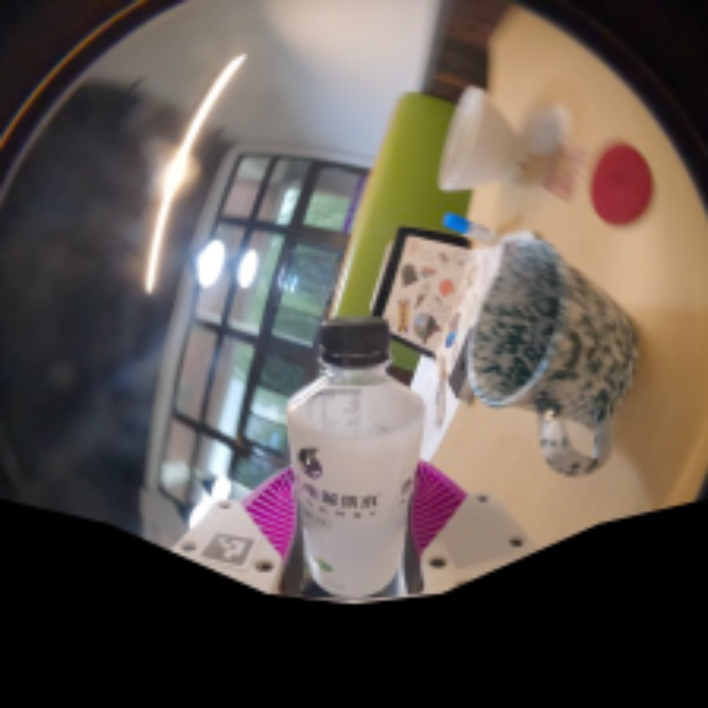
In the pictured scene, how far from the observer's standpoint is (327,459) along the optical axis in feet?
0.280

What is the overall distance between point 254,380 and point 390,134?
9.673 ft

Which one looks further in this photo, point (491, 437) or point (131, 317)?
point (131, 317)

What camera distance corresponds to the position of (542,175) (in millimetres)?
222

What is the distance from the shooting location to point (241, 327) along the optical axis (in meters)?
3.108

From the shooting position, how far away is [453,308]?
50.4 centimetres

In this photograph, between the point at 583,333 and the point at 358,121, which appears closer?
the point at 583,333

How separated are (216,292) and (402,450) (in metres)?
3.517

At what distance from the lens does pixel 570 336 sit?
0.083 meters

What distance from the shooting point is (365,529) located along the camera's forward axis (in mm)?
93

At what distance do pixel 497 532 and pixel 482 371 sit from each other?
0.341 feet

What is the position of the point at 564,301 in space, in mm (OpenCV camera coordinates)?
(80, -19, 82)

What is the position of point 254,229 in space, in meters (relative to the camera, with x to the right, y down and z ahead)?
(-1.221, -1.486, 2.937)

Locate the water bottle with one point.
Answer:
(352, 453)

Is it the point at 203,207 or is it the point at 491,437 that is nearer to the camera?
the point at 491,437

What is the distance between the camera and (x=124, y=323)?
2.091 meters

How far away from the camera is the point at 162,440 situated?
300.7 centimetres

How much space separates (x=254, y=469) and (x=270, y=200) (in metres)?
3.386
